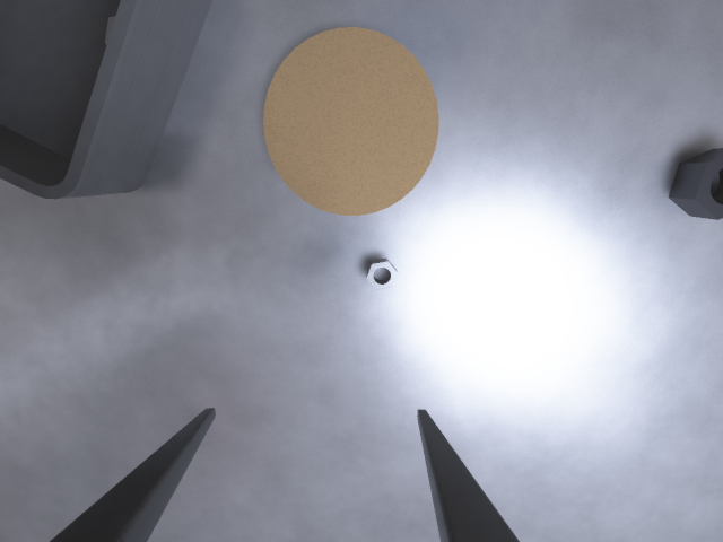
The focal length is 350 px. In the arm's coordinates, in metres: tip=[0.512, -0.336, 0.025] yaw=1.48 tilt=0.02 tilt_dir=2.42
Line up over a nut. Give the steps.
Nut: pixel (381, 282)
Spot straight below the gripper: (333, 317)
Gap right in the image ~ 0.030 m
Gap up in the image ~ 0.025 m
Image right, in the arm's axes = (cos(yaw), sin(yaw)) = (cos(1.48), sin(1.48)) = (0.091, 0.996)
Image up, in the arm's axes = (-sin(yaw), cos(yaw)) = (-0.996, 0.091)
Move = gap right * image right + gap up * image up = 0.030 * (0.091, 0.996) + 0.025 * (-0.996, 0.091) = (-0.022, 0.032) m
Goal = tip + move = (0.512, -0.336) + (-0.022, 0.032) = (0.490, -0.304) m
Distance to move = sqrt((-0.022)**2 + 0.032**2) = 0.039 m
Lined up already (within 0.02 m)? 0.039 >= 0.02, so no
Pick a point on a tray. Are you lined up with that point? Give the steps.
Tray: pixel (62, 82)
Spot straight below the gripper: (333, 317)
Gap right in the image ~ -0.135 m
Gap up in the image ~ 0.131 m
Image right, in the arm's axes = (cos(yaw), sin(yaw)) = (cos(1.48), sin(1.48)) = (0.091, 0.996)
Image up, in the arm's axes = (-sin(yaw), cos(yaw)) = (-0.996, 0.091)
Move = gap right * image right + gap up * image up = -0.135 * (0.091, 0.996) + 0.131 * (-0.996, 0.091) = (-0.143, -0.123) m
Goal = tip + move = (0.512, -0.336) + (-0.143, -0.123) = (0.369, -0.459) m
Distance to move = sqrt((-0.143)**2 + (-0.123)**2) = 0.189 m
Lined up (within 0.02 m)? 0.189 >= 0.02, so no
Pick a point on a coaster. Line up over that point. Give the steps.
Coaster: pixel (350, 121)
Spot straight below the gripper: (333, 317)
Gap right in the image ~ 0.012 m
Gap up in the image ~ 0.114 m
Image right, in the arm's axes = (cos(yaw), sin(yaw)) = (cos(1.48), sin(1.48)) = (0.091, 0.996)
Image up, in the arm's axes = (-sin(yaw), cos(yaw)) = (-0.996, 0.091)
Move = gap right * image right + gap up * image up = 0.012 * (0.091, 0.996) + 0.114 * (-0.996, 0.091) = (-0.112, 0.022) m
Goal = tip + move = (0.512, -0.336) + (-0.112, 0.022) = (0.400, -0.314) m
Distance to move = sqrt((-0.112)**2 + 0.022**2) = 0.114 m
Lined up already (within 0.02 m)? 0.114 >= 0.02, so no
